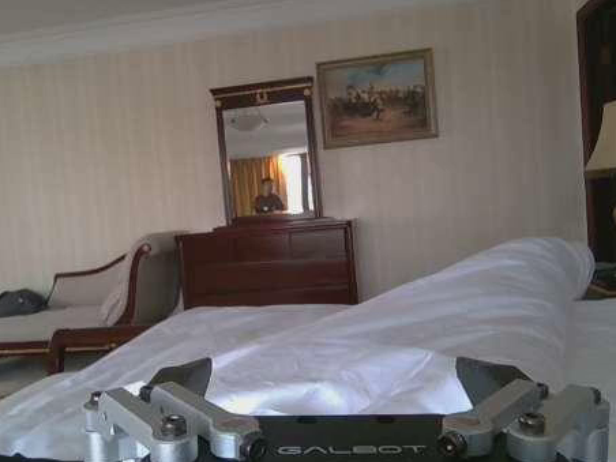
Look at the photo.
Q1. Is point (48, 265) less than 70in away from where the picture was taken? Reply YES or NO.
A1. NO

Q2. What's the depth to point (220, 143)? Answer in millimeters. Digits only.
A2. 3870

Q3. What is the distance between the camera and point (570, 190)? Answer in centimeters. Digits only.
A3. 361

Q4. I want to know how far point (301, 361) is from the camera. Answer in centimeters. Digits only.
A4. 47

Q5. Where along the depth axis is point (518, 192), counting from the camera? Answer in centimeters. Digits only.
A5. 366

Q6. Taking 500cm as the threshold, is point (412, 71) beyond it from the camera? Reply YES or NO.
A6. NO

